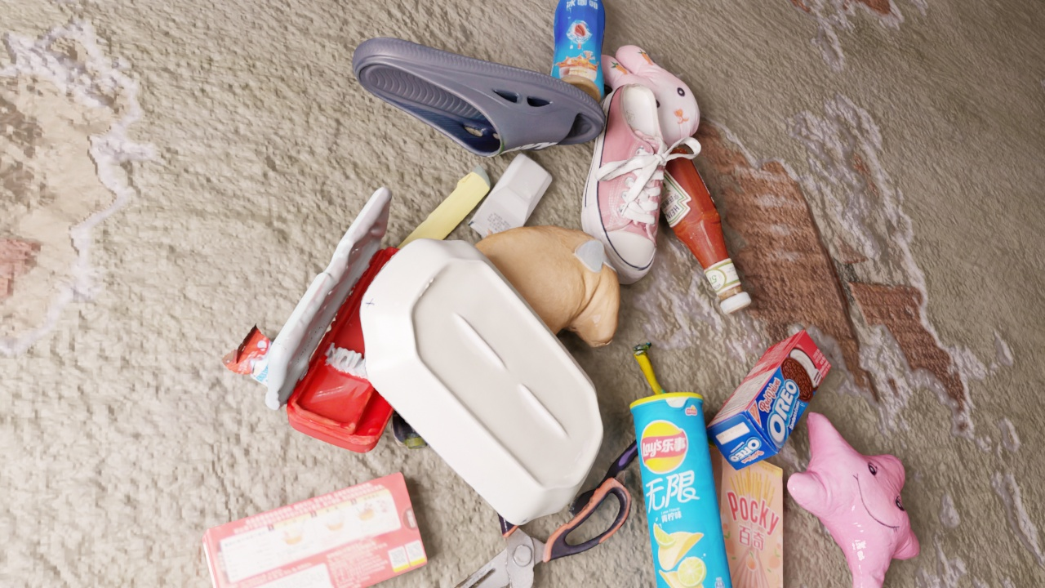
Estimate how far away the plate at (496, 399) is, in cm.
61.4
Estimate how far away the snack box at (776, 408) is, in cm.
81.5
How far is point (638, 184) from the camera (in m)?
0.792
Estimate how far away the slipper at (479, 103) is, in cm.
77.3
